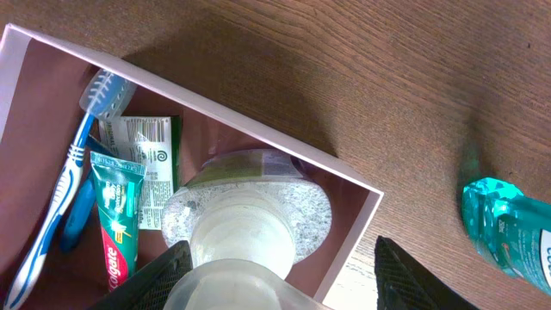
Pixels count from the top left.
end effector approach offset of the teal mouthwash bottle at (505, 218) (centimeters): 8.6
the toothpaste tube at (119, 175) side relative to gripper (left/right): left
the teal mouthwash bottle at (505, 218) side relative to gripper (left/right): right
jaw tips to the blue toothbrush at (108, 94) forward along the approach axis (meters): 0.099
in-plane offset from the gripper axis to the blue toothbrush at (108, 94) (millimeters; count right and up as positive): -103, 34
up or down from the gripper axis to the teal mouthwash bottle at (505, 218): down
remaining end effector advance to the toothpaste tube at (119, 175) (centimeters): 7.7
